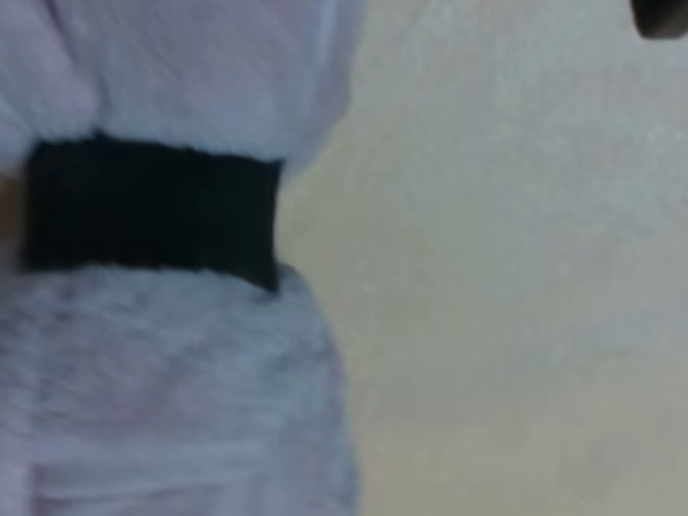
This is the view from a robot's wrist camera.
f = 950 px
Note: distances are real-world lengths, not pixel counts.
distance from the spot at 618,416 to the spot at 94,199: 162 mm
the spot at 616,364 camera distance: 269 mm
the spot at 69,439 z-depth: 163 mm
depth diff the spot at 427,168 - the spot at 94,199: 85 mm
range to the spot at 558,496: 262 mm
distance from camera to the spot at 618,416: 268 mm
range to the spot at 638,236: 274 mm
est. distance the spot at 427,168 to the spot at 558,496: 94 mm
